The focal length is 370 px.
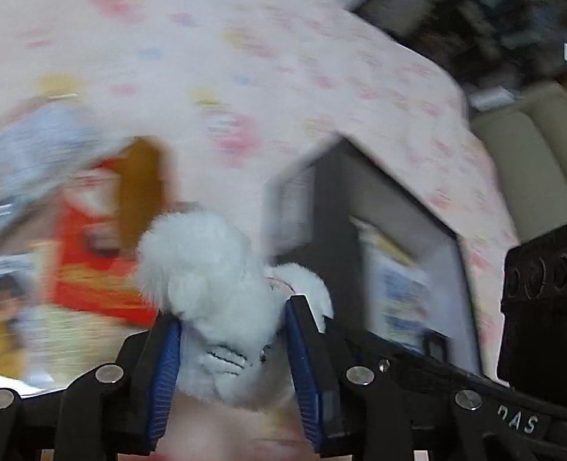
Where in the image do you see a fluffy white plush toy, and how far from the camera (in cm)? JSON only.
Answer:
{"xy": [227, 295], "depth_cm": 11.3}

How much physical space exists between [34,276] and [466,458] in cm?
24.5

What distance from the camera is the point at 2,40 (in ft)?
0.72

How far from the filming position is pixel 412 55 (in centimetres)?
119.1

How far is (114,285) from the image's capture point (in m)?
0.23

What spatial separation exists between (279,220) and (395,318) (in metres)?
0.19

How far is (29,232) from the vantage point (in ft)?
0.69

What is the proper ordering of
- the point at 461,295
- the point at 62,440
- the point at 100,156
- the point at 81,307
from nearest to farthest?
the point at 62,440 → the point at 81,307 → the point at 100,156 → the point at 461,295

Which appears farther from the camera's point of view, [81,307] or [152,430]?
[81,307]

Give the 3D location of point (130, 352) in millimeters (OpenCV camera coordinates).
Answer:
(-39, 32, 86)

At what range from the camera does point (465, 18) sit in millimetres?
1639

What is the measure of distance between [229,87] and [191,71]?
0.183 ft

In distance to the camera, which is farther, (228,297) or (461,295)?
(461,295)

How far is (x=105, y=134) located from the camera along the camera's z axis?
0.28m

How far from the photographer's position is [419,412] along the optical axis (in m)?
0.07

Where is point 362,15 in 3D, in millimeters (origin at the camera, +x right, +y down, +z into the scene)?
(471, -1158, 1751)

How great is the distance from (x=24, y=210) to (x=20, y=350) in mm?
97

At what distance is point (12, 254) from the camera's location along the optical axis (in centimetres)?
19.7
